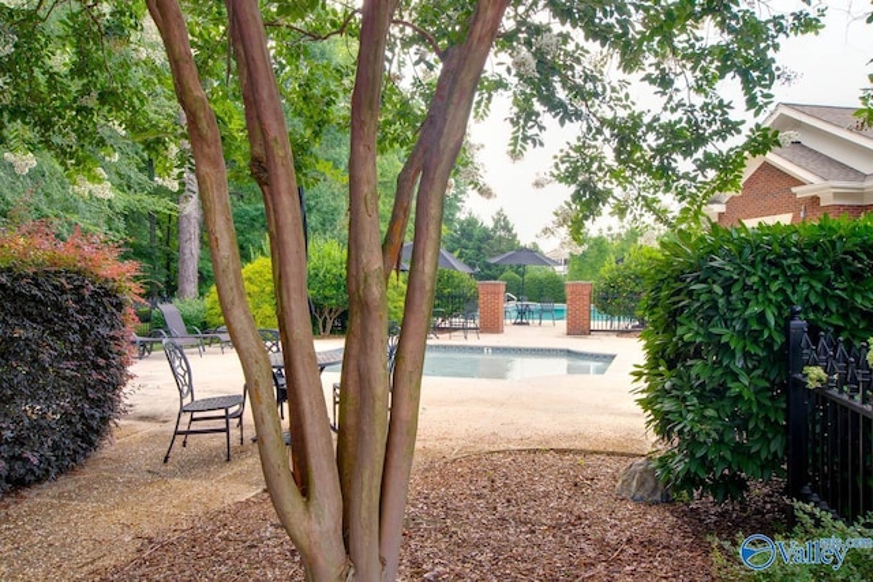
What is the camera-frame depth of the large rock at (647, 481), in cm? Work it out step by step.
Edge pixels: (616, 492), (669, 492)
True span parallel to the image plane ≈ 31.1 cm
Apparent span = 669 - 616 = 53 px
Focal length ≈ 590 px
Distance = focal length * true span / apparent span = 590 * 31.1 / 53 = 346.2 cm
